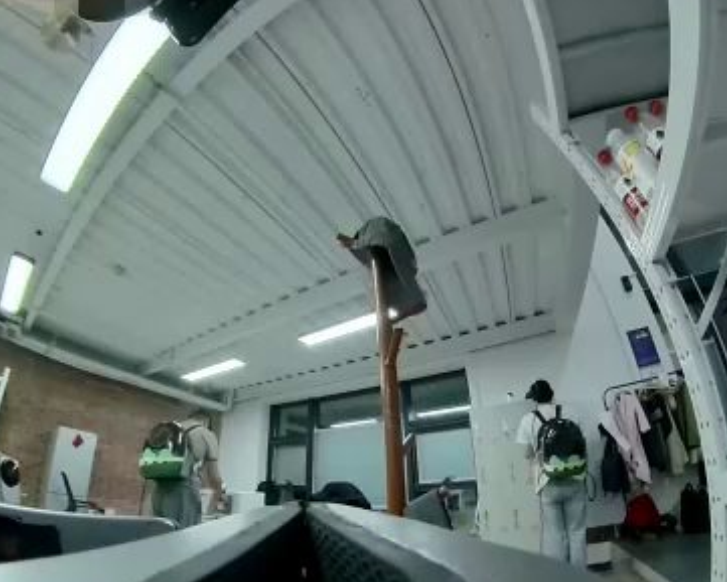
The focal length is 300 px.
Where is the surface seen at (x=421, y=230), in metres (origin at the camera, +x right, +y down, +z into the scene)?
(0.477, -0.494, 2.545)

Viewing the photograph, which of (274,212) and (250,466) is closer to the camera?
(274,212)

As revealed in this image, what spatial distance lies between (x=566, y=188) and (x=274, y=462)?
490.4cm

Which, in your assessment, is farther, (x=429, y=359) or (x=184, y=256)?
(x=429, y=359)

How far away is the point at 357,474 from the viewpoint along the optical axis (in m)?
3.906

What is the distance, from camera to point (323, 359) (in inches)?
177.83

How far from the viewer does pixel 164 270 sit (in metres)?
2.549

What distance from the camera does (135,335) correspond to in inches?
132.68

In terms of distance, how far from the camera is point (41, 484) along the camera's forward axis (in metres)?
2.015

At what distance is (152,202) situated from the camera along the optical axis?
1960 millimetres

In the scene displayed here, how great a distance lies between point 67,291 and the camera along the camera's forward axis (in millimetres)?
2461

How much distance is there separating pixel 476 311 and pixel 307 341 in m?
2.016

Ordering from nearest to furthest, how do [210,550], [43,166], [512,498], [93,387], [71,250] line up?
[210,550], [43,166], [71,250], [512,498], [93,387]

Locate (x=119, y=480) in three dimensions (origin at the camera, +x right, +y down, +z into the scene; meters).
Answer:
(-3.518, 2.686, 2.976)

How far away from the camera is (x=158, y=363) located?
12.267 feet

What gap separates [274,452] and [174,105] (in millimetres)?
4621

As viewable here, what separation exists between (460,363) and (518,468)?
5.243 feet

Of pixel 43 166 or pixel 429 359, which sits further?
pixel 429 359

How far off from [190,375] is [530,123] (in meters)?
4.494

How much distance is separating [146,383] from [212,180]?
142.41 inches

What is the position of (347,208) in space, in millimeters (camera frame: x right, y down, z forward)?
(-110, -619, 2301)

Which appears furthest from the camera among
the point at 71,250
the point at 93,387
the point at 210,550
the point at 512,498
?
the point at 93,387

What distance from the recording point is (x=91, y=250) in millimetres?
2146
